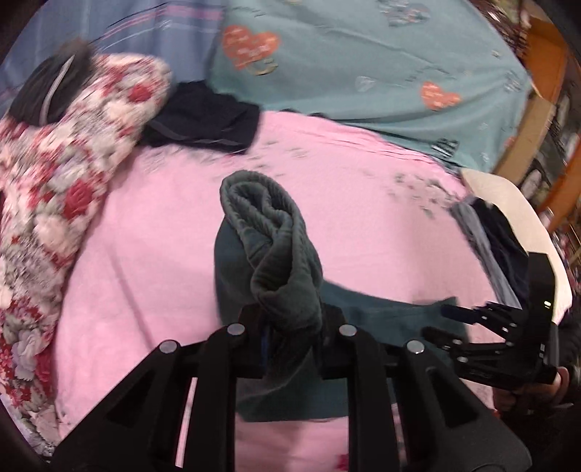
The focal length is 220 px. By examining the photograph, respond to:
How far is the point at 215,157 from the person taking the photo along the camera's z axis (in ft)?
1.39

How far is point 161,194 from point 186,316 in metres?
0.22

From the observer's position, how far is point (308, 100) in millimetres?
573

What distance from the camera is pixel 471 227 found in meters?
0.48

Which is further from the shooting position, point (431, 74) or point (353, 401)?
point (431, 74)

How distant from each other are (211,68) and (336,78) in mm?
360

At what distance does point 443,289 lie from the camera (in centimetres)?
33.5

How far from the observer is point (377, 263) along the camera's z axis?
0.35 meters

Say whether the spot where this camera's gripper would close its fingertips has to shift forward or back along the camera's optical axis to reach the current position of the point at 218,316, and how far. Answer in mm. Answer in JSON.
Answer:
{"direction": "forward", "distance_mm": 109}

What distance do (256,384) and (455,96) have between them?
34.61 inches

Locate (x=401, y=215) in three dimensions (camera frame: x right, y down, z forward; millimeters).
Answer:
(244, -37, 448)

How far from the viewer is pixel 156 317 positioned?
8.45 inches

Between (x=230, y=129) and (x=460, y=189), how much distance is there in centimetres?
82.2

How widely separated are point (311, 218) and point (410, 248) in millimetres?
204

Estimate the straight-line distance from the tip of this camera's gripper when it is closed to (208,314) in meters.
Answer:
0.16

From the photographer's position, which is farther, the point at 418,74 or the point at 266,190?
the point at 418,74

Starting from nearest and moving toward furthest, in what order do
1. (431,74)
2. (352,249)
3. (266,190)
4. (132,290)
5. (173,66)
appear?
(266,190)
(132,290)
(352,249)
(173,66)
(431,74)

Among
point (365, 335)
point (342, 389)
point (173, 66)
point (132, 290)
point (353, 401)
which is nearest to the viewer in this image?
point (353, 401)

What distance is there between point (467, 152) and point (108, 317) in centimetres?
120.4

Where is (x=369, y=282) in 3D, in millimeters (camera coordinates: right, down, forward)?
(119, 77, 317)

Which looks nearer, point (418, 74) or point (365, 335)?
point (365, 335)

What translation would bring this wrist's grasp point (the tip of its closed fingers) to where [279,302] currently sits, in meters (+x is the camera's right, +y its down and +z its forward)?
(-0.004, -0.007, -0.046)

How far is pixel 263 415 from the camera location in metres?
0.18

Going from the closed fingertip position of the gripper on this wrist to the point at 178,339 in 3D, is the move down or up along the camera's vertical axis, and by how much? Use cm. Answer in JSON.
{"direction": "down", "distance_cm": 8.6}

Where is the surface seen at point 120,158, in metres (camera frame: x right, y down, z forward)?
(-0.320, -0.138, 0.313)

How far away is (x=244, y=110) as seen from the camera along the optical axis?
19.17 inches

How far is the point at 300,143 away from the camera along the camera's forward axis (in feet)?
1.71
